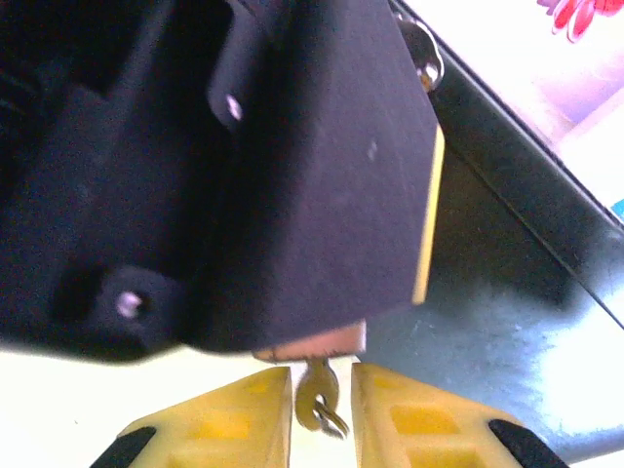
Input: If you stretched a string from the key at pixel (x=319, y=395) straight to point (x=500, y=129), how long would it be?
Output: 3.4 inches
Input: 2 inches: is the key at pixel (x=319, y=395) farther than that from the camera?
Output: yes
Input: Report the depth difference of point (x=253, y=362) with respect to point (x=415, y=221).
Output: 4.4 inches
Input: Let me know the depth of point (x=291, y=382).
Output: 3.4 inches
Input: What's the distance to point (x=500, y=129) from the camera position?
Output: 4.1 inches
Input: Relative to the camera, is point (x=470, y=128) nearer than point (x=533, y=31)?
Output: yes
